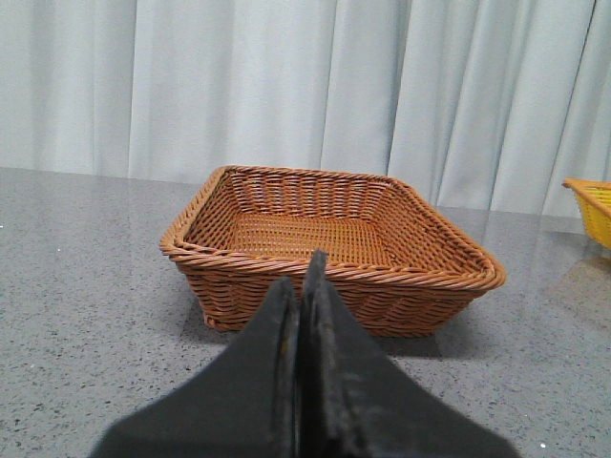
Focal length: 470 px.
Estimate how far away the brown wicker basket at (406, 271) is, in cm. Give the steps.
Real size ≈ 24.0 cm
Opposite edges: (160, 245), (492, 257)
Size in the image = √((492 - 160)² + (257 - 245)²) = 332 px
Distance = focal length × real size / size in the image = 470 × 24.0 / 332 = 34.0 cm
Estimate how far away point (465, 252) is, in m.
0.377
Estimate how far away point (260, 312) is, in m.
0.100
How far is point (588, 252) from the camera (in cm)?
63.0
